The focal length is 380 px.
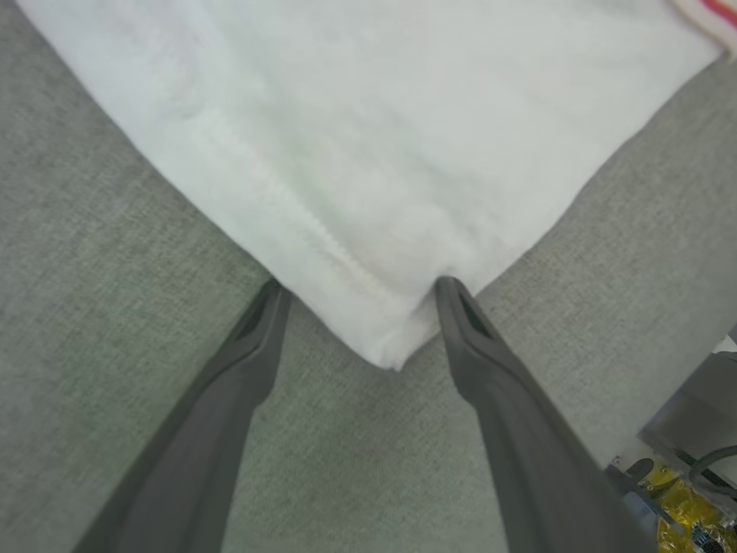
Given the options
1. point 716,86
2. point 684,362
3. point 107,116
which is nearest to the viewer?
point 107,116

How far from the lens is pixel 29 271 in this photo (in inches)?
3.20

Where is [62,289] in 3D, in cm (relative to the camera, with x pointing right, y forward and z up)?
(-7.3, 8.4, -0.3)

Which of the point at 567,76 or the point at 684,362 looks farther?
the point at 684,362

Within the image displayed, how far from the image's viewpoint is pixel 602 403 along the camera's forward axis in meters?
0.127

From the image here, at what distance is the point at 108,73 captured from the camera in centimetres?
7.4

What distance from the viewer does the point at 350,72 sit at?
0.082 m

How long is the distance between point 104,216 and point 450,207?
0.273 ft

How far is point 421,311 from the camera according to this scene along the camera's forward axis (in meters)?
0.104

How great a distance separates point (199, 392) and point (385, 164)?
0.063 meters

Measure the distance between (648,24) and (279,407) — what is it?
13.9 cm

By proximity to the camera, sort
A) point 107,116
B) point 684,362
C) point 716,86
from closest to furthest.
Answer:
point 107,116 < point 716,86 < point 684,362

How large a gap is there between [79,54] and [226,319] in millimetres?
66

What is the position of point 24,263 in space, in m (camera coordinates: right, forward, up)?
(-0.080, 0.081, 0.003)

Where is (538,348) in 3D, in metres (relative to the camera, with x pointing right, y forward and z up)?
(0.051, 0.115, -0.021)

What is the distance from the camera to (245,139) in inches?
3.24

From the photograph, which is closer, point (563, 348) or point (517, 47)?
point (517, 47)

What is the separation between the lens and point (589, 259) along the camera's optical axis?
0.361 feet

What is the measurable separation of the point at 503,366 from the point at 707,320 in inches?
3.87

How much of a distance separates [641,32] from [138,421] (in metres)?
0.165

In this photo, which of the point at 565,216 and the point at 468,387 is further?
the point at 565,216

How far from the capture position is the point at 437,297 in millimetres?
101

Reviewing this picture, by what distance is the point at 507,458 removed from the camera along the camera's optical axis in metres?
0.066
